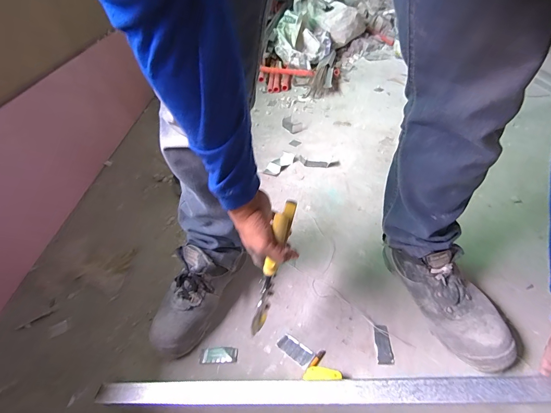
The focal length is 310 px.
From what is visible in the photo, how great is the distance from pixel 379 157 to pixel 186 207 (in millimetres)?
668

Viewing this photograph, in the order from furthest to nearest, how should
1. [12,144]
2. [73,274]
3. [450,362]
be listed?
[12,144] → [73,274] → [450,362]

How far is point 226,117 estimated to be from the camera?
1.113 ft

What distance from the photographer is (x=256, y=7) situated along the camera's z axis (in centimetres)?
38.8

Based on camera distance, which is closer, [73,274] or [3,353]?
[3,353]

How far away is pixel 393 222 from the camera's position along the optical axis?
589mm

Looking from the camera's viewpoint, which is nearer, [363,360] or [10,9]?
[363,360]

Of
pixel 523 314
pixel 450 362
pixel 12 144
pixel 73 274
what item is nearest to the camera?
pixel 450 362

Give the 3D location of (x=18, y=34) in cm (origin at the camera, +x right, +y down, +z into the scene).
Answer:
(-72.2, -48.5, 88.4)

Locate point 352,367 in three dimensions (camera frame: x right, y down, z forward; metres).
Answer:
(0.136, 0.286, 0.557)

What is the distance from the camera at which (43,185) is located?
917 mm

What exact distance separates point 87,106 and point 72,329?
0.73 metres

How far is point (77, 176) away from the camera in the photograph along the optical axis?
3.350ft

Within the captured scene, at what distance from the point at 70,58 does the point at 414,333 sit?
1297mm

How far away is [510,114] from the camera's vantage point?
1.192 ft

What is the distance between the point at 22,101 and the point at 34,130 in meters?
0.08

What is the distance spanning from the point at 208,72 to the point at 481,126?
32.0 cm

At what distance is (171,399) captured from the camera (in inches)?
18.73

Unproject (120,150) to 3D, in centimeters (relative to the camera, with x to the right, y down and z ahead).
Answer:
(-57.2, -20.9, 116.2)

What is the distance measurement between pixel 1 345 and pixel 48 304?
10.1 centimetres

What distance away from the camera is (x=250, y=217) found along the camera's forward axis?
437mm

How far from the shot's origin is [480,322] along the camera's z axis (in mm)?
535

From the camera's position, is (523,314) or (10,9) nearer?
(523,314)
